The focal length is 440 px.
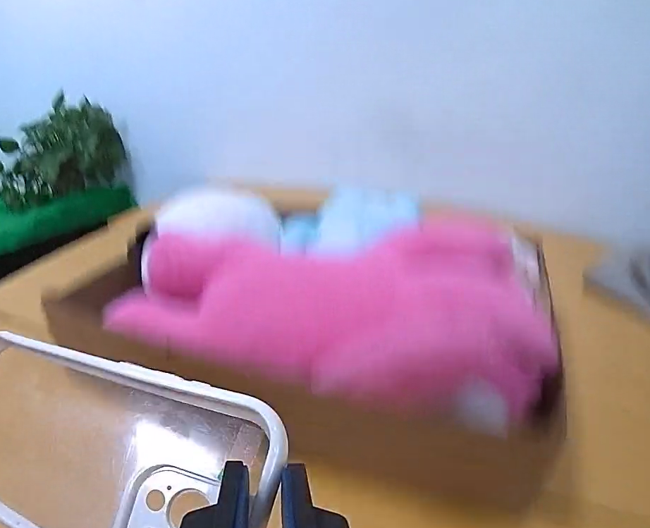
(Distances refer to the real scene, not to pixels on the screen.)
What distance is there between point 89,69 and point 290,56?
30.46 inches

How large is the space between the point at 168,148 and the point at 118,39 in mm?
436

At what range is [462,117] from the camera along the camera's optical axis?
3.049ft

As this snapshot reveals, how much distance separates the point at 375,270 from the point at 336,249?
0.097 m

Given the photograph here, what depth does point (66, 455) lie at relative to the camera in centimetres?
10.3

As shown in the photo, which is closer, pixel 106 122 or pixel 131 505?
pixel 131 505

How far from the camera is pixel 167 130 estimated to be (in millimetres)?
1248

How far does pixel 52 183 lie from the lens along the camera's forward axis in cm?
115.7

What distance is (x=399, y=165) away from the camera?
3.392 ft

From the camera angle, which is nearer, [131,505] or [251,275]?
[131,505]

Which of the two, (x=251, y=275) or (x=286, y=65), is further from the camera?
(x=286, y=65)

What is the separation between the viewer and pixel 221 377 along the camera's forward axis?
282mm

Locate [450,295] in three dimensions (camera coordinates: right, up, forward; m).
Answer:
(0.082, -0.018, 0.277)

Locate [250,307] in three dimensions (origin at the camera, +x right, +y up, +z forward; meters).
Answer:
(-0.055, -0.032, 0.317)

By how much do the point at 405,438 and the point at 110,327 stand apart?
0.783 ft

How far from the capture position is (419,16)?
0.872m

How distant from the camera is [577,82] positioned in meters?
0.784
